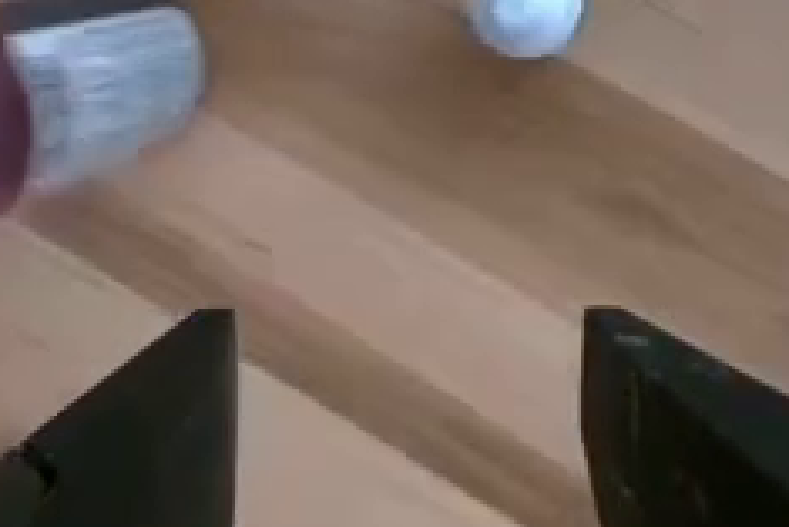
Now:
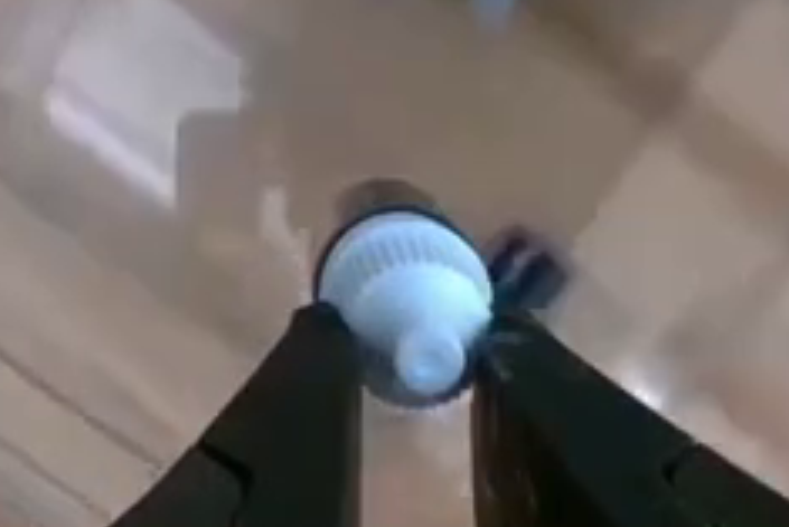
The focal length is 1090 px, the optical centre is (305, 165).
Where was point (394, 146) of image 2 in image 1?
out of view
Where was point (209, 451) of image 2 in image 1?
on the gripper
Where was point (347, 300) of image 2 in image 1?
moved
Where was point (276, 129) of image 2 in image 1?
out of view
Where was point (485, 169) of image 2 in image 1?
out of view
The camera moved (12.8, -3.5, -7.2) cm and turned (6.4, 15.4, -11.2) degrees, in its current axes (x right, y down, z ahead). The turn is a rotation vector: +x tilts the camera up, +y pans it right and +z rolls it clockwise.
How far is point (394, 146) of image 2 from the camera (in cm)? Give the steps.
Match in image 1: out of view, so can't triangulate
Depth ~ 27.1 cm
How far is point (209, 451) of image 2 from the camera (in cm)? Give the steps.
Match in image 1: it moves with the camera, so can't triangulate
Depth ~ 7.4 cm
